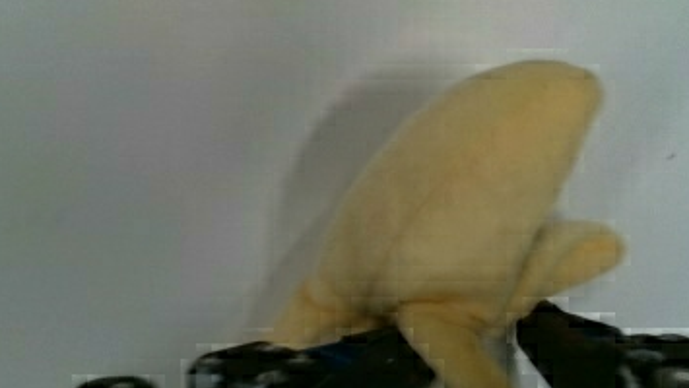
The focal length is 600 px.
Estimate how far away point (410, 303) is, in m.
0.14
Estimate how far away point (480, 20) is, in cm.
15.9
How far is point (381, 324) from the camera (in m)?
0.15
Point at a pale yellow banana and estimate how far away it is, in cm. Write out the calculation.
Pixel: (464, 220)
Edges: (424, 358), (582, 68)
Apparent size = √((582 − 424)² + (358 − 68)²) = 330 px
True size ≈ 7.8 cm
Depth = focal length × true size / apparent size = 600 × 7.8 / 330 = 14.2 cm
